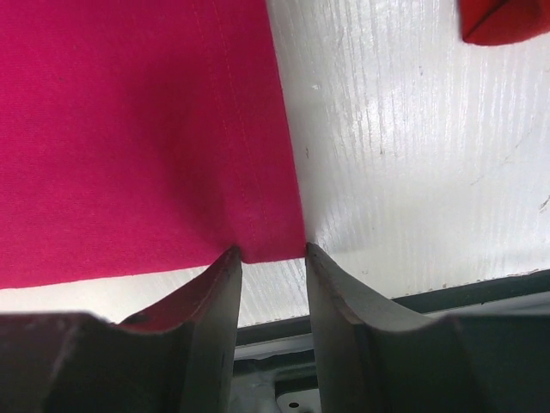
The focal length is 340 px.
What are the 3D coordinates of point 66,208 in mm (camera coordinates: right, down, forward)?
(-88, -1, 137)

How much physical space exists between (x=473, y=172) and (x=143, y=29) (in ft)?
0.426

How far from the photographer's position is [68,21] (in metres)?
0.102

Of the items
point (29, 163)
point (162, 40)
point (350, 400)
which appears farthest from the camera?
point (29, 163)

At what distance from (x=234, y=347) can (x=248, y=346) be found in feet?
0.243

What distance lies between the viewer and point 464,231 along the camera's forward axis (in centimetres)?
14.8

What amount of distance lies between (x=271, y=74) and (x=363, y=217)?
0.229 feet

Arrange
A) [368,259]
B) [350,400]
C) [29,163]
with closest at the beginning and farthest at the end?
[350,400] < [29,163] < [368,259]

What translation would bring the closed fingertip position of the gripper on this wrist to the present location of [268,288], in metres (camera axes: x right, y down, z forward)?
(-0.003, 0.021, 0.018)

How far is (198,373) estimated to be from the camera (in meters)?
0.071

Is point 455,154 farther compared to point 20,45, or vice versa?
point 455,154

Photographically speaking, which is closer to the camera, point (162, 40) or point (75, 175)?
point (162, 40)

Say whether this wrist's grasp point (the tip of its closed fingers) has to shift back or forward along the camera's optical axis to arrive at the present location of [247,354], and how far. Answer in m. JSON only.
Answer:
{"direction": "forward", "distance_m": 0.049}

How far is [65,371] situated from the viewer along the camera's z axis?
0.033m

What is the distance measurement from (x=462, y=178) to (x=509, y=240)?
4.5 cm

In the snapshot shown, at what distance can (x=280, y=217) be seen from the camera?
141mm

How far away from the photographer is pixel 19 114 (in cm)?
11.6

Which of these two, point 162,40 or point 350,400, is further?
point 162,40

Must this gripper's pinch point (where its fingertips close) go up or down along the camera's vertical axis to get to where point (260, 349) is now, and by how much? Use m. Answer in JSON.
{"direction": "down", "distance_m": 0.064}

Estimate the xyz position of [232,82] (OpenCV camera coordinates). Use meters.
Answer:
(-0.015, -0.043, 0.111)

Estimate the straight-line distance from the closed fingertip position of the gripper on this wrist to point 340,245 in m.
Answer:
0.030

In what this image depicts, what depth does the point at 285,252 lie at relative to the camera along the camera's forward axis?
0.497ft

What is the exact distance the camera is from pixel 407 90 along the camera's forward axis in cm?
11.5

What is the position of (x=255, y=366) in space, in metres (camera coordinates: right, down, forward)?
(-0.013, 0.094, 0.202)

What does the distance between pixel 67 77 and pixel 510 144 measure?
161 millimetres

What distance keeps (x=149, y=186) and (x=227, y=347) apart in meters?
0.068

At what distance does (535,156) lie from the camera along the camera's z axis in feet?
0.420
